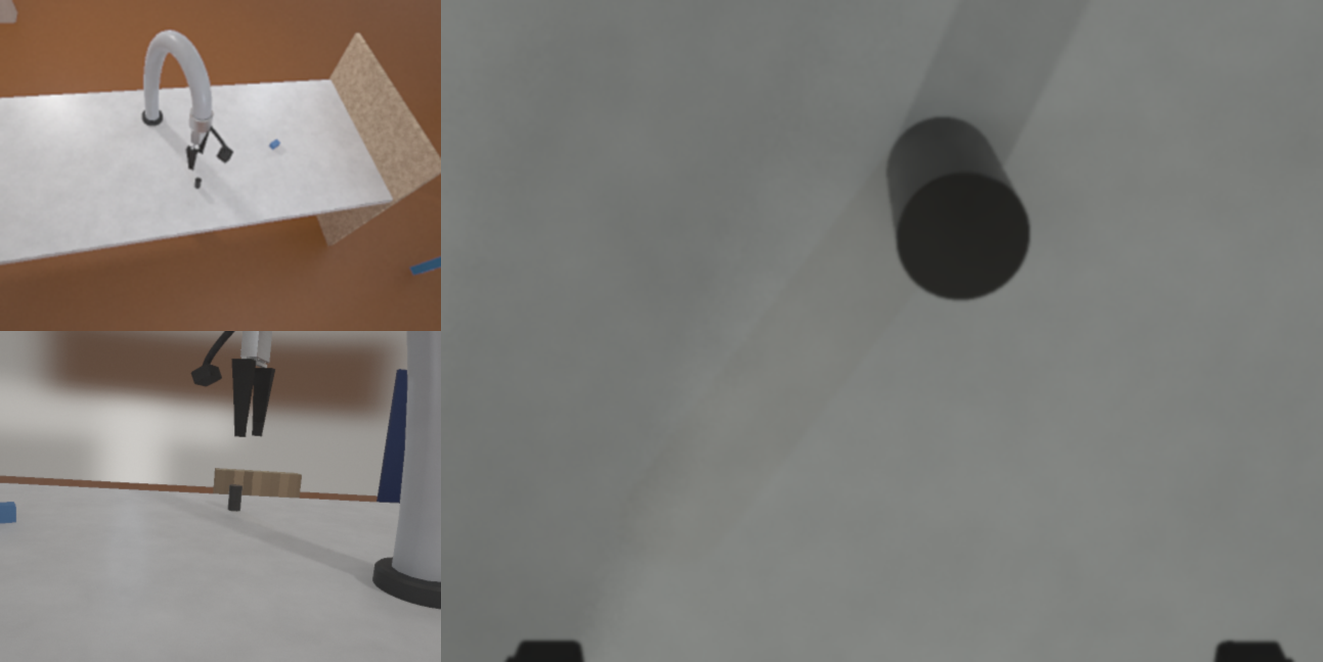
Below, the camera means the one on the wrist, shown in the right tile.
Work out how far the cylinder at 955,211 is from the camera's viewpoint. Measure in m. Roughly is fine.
The depth is 0.19 m.
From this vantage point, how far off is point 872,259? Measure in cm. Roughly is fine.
The camera is 25 cm from point 872,259.
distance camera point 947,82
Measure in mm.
234 mm.
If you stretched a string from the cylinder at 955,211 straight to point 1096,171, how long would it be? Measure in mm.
62 mm or so.
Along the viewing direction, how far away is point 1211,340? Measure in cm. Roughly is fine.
It's about 26 cm away.
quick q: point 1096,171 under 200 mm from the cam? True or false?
false
